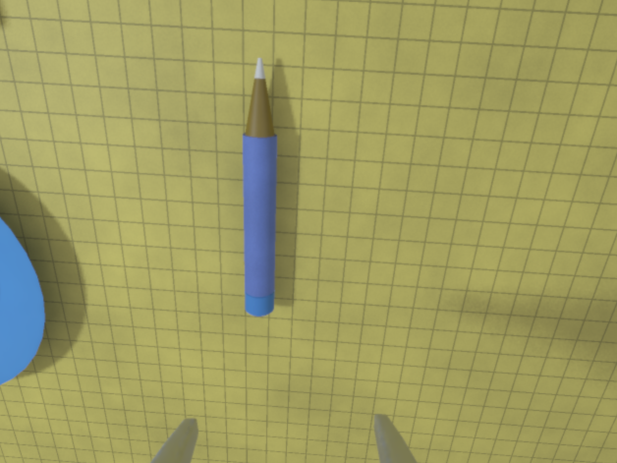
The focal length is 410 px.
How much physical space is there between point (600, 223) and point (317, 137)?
16.3 cm

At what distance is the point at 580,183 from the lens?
218mm

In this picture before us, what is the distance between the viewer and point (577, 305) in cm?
24.7

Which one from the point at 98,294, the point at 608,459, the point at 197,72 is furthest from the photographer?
the point at 608,459

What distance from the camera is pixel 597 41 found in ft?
0.630

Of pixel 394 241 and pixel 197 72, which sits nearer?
pixel 197 72

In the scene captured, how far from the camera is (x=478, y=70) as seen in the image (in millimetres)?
199

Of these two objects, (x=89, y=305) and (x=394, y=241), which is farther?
(x=89, y=305)

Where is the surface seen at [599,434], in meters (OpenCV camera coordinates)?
(0.203, 0.142, 0.285)

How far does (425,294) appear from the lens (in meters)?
0.249

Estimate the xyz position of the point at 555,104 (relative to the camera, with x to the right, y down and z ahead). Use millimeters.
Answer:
(123, -63, 204)

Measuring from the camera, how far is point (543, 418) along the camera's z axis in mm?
282

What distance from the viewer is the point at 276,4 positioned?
192 mm

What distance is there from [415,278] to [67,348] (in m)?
0.236

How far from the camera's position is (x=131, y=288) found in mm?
257

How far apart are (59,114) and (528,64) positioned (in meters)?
0.239

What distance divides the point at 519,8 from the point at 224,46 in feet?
0.456

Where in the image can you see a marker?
(259, 200)
